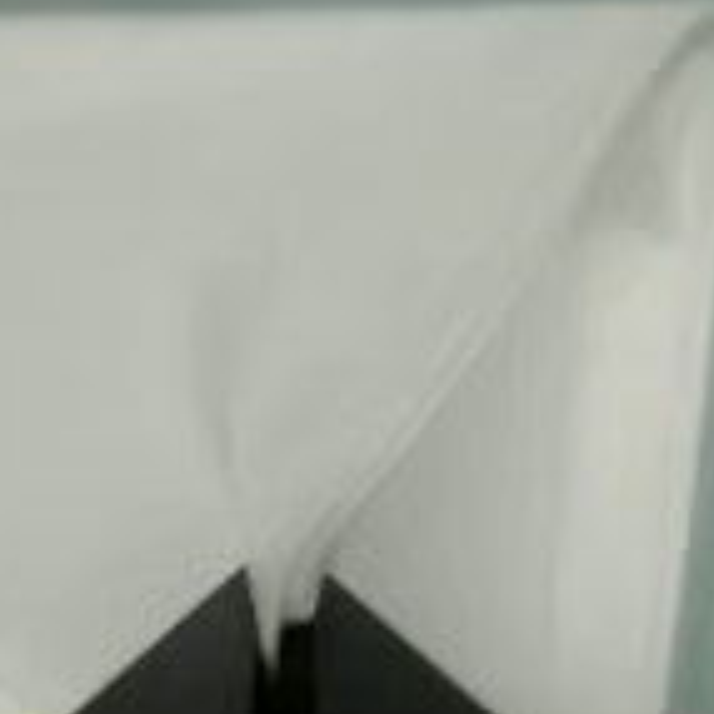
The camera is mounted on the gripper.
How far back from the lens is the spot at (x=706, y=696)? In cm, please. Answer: Around 23.8 cm.
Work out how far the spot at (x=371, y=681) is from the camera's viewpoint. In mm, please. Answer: It's 144 mm away.
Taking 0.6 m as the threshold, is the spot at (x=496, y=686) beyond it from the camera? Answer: no
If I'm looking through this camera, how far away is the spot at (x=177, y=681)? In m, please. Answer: Close to 0.140 m.
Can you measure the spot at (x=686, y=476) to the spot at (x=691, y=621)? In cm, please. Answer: About 3.1 cm.
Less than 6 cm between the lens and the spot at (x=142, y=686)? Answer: no
